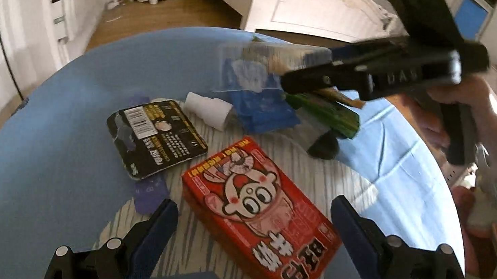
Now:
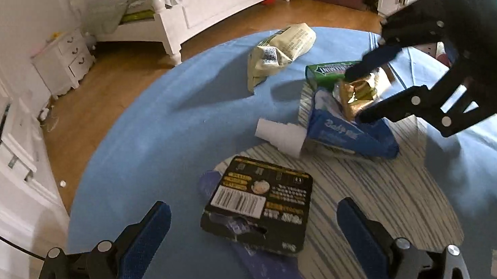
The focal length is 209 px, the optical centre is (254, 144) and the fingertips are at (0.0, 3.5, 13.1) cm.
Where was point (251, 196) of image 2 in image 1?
[150, 125]
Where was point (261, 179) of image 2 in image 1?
[169, 122]
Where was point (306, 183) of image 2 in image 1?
[197, 150]
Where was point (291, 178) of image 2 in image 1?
[190, 139]
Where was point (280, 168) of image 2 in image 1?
[191, 128]
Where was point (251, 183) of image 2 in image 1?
[159, 119]
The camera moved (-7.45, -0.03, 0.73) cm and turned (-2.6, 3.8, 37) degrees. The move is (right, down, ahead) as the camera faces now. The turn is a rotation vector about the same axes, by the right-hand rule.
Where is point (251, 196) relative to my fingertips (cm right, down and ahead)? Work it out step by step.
Match in image 1: (150, 125)
Lens distortion: too large to triangulate
Depth ≈ 12.1 cm
Right of the camera = (x − centre x) × depth / focal length = (251 − 254) × 12.1 / 209 = -0.2 cm
Down from the camera = (y − centre y) × depth / focal length = (196 − 144) × 12.1 / 209 = 3.0 cm
Offset = (right, down, depth) − fingertips = (-0.2, 3.0, 12.1) − (0.0, 3.5, 13.1) = (-0.2, -0.5, -1.0) cm
Would the fingertips close on that exact spot? yes
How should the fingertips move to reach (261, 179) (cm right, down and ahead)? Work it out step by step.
Match in image 1: (169, 122)
Lens distortion: small
Corrected for the turn = (169, 122) rotated by (2.6, -3.8, -37) degrees = (154, 174)
Disparity in x = 154 − 261 = -107 px
Pixels from centre = 154 − 254 = -100 px
Depth = (focal length × move right − pixels from centre × move ahead) / disparity = (209 × (-7.45) − (-100) × 0.73) / (-107) = (-1557.05 − (-73)) / (-107) = -1484.05 / (-107) = 13.9 cm
Right of the camera = (x − centre x) × depth / focal length = (261 − 254) × 13.9 / 209 = 0.5 cm
Down from the camera = (y − centre y) × depth / focal length = (179 − 144) × 13.9 / 209 = 2.3 cm
Offset = (right, down, depth) − fingertips = (0.5, 2.3, 13.9) − (0.0, 3.5, 13.1) = (0.5, -1.2, 0.8) cm
Would the fingertips close on that exact spot? maybe
